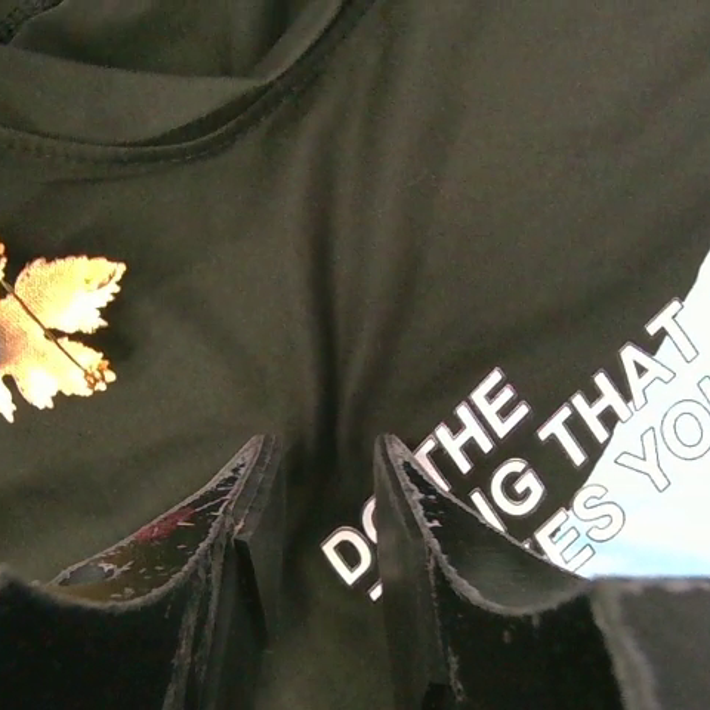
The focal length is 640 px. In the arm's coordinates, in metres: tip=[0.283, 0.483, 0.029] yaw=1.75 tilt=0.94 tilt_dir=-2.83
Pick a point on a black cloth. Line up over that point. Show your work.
Black cloth: pixel (404, 191)
Going straight down, the gripper lands at: (331, 444)
Offset right in the picture ≈ 0.018 m
Offset up in the picture ≈ 0.061 m
Picture right, in the arm's axes = (cos(yaw), sin(yaw)) = (cos(1.75), sin(1.75)) = (-0.178, 0.984)
Picture up, in the arm's axes = (-sin(yaw), cos(yaw)) = (-0.984, -0.178)
Move = offset right * picture right + offset up * picture up = 0.018 * (-0.178, 0.984) + 0.061 * (-0.984, -0.178) = (-0.063, 0.007) m
Goal = tip + move = (0.283, 0.483) + (-0.063, 0.007) = (0.220, 0.490) m
Distance to move = sqrt((-0.063)^2 + 0.007^2) = 0.063 m
Lined up to begin with (within 0.02 m)? 0.063 >= 0.02, so no
